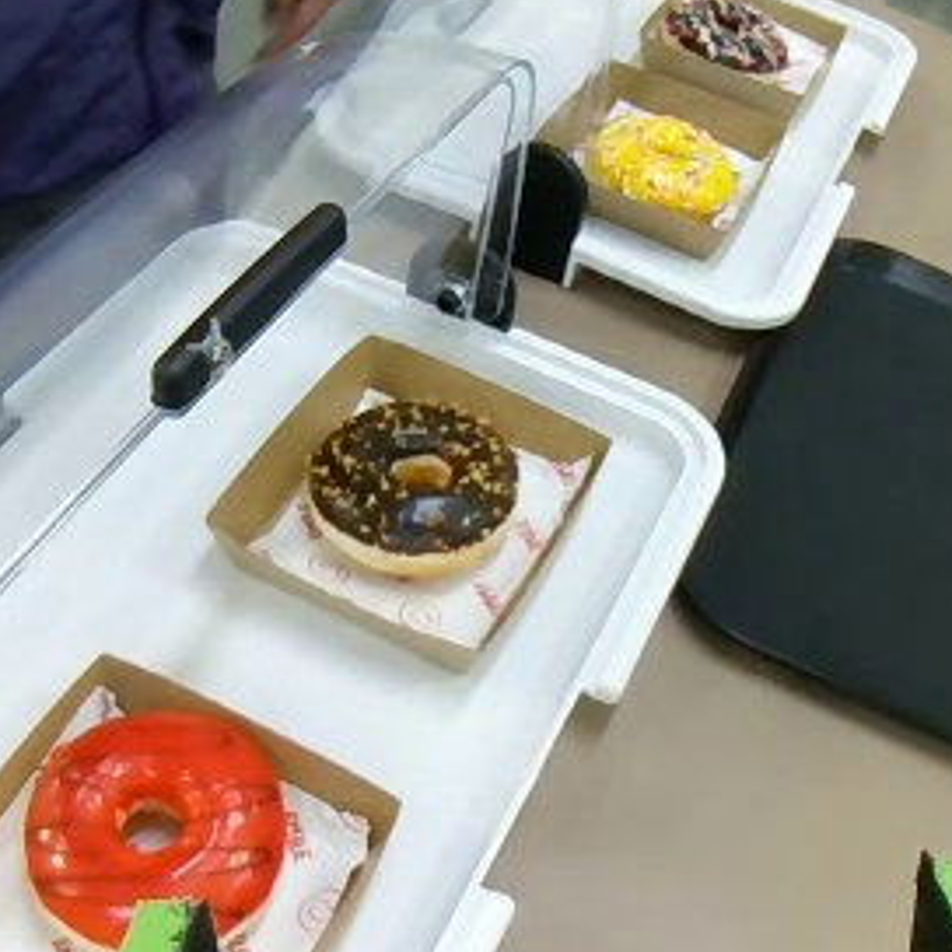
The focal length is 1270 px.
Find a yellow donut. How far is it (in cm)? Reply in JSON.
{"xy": [656, 159], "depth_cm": 73.8}
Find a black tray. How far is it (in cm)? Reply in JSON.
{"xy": [943, 530], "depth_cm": 62.4}
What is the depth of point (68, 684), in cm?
48.8
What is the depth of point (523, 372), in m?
0.623
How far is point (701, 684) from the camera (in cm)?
54.2
